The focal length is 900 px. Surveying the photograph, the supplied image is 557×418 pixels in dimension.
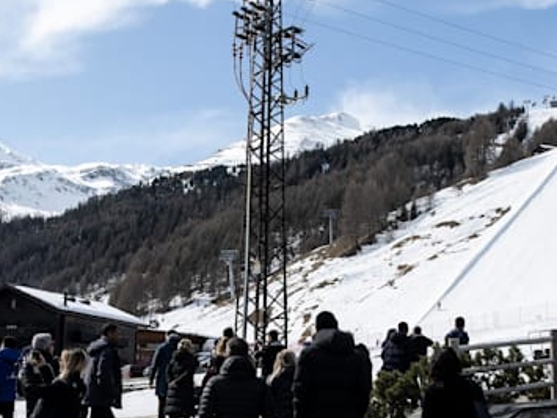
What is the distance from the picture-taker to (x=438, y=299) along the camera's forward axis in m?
60.7

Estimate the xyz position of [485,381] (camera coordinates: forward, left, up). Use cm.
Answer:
(1584, -351, -296)

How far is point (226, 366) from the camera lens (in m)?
7.32

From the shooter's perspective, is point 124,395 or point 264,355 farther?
point 124,395

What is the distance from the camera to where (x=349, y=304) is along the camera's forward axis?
232 feet

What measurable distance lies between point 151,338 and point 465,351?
54623 millimetres

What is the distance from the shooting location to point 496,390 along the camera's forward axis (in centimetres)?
1506

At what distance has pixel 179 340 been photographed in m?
14.5

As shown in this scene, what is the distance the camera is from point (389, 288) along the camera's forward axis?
71597 mm

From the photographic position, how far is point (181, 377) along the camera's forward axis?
1324cm

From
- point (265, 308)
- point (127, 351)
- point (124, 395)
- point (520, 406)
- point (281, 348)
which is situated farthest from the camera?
point (127, 351)

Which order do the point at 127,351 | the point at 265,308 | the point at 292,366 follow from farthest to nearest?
the point at 127,351
the point at 265,308
the point at 292,366

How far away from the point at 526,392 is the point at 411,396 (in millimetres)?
2009

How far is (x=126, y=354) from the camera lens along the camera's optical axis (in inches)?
2230

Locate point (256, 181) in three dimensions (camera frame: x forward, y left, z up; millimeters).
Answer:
(28787, 723, 866)

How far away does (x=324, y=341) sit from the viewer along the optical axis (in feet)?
24.7

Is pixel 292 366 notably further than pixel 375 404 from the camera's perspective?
No

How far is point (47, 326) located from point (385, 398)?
125 feet

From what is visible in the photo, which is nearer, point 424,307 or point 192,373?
point 192,373

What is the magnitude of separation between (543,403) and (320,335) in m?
8.16

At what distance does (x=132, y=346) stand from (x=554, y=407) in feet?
150

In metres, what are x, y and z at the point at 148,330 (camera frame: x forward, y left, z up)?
(63.83, 9.38, -8.79)

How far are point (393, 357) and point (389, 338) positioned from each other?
556 millimetres
